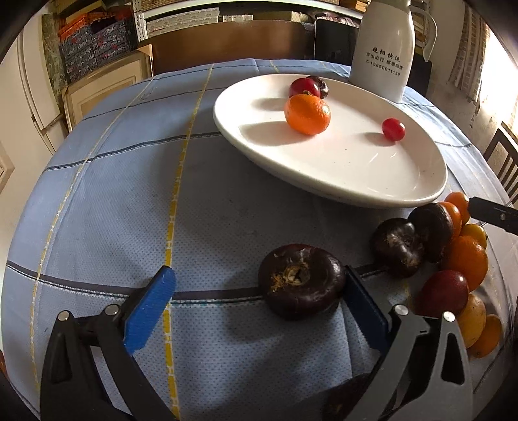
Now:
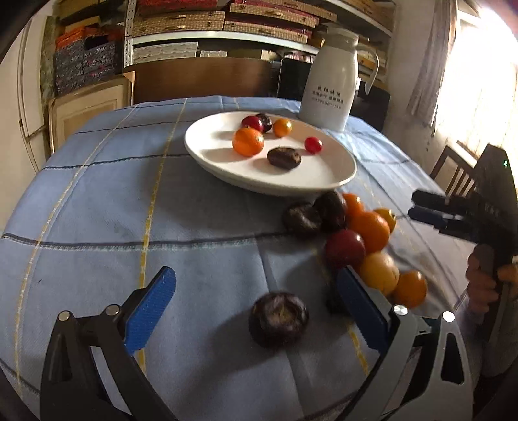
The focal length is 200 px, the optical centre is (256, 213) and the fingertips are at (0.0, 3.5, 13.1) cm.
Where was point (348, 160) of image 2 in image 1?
[437, 152]
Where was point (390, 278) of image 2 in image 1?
[479, 324]
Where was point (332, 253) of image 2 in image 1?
[436, 306]
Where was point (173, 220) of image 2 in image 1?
[206, 252]
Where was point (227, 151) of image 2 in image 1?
[277, 127]
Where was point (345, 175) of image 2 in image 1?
[437, 174]
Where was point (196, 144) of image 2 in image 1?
[230, 119]
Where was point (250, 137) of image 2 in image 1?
[313, 107]
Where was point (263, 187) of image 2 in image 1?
[342, 195]
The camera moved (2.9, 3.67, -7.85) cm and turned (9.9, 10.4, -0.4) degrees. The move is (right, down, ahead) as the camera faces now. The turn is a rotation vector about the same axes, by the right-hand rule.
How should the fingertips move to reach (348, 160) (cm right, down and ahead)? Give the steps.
In image 1: (437, 152)
Lens distortion: too large to triangulate
Depth by eye ≈ 27.9 cm
Right of the camera ≈ 14.3 cm
Down from the camera ≈ -8.2 cm
From the fingertips = (right, down, depth) - fingertips = (14.3, -8.2, 27.9) - (0.0, 3.5, 13.1) = (14.3, -11.7, 14.8) cm
Between the fingers? no
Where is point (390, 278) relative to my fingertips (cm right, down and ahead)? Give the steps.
In image 1: (479, 324)
Lens distortion: too large to triangulate
Depth by eye ≈ 13.6 cm
Right of the camera ≈ 11.5 cm
Down from the camera ≈ 5.6 cm
From the fingertips = (right, down, depth) - fingertips = (11.5, 5.6, 13.6) - (0.0, 3.5, 13.1) = (11.5, 2.1, 0.5) cm
Between the fingers? no
